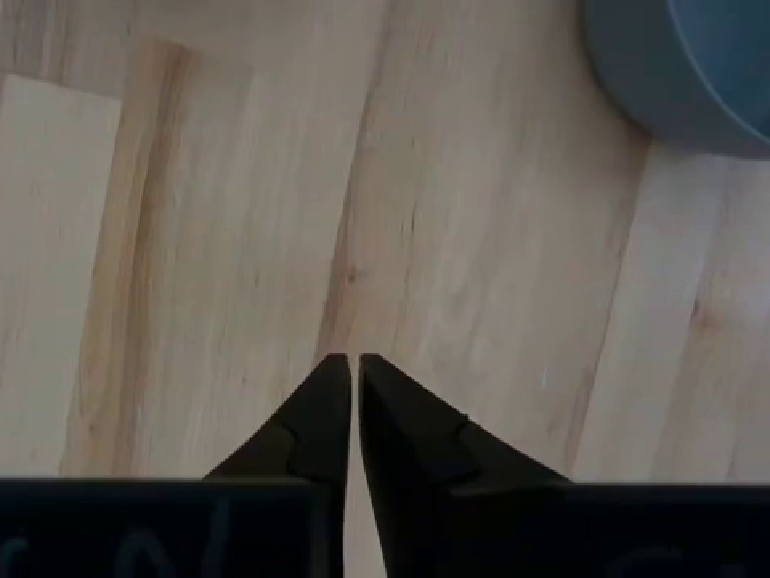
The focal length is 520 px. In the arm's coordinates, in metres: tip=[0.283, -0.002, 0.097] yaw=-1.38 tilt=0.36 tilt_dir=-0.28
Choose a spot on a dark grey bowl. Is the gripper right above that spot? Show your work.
Dark grey bowl: pixel (672, 71)
Spot straight below the gripper: (296, 333)
Offset right in the image ≈ 0.130 m
Offset up in the image ≈ 0.097 m
Image right, in the arm's axes = (cos(yaw), sin(yaw)) = (cos(-1.38), sin(-1.38)) = (0.190, -0.982)
Image up, in the arm's axes = (-sin(yaw), cos(yaw)) = (0.982, 0.190)
Move = offset right · image right + offset up · image up = 0.130 · (0.190, -0.982) + 0.097 · (0.982, 0.190) = (0.120, -0.109) m
Goal = tip + move = (0.283, -0.002) + (0.120, -0.109) = (0.403, -0.111) m
Length of the move = √(0.120² + (-0.109)²) = 0.162 m
Lined up (within 0.02 m)? 0.162 ≥ 0.02, so no
